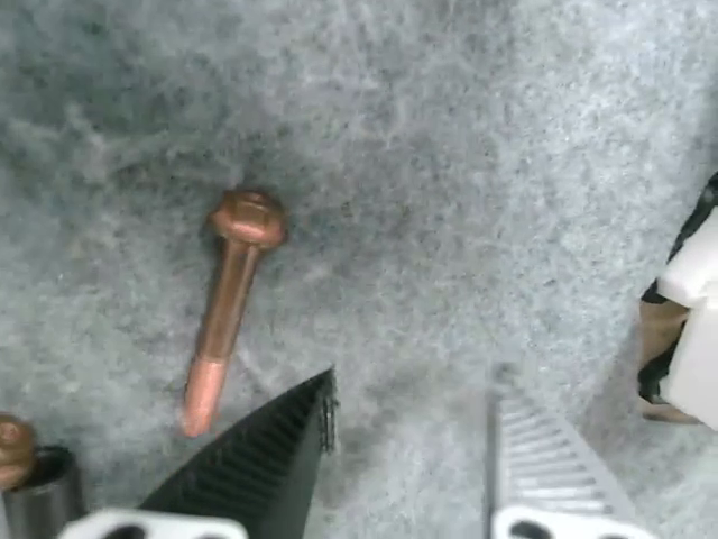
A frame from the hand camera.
As the crow flies, the point at [128, 195] to the copper bolt @ [230, 304] is 3.7 centimetres.
The z-distance from the camera to the copper bolt @ [230, 304] is 13.7 centimetres.
The depth of the dark sleeve @ [28, 477] is 14.1 centimetres.
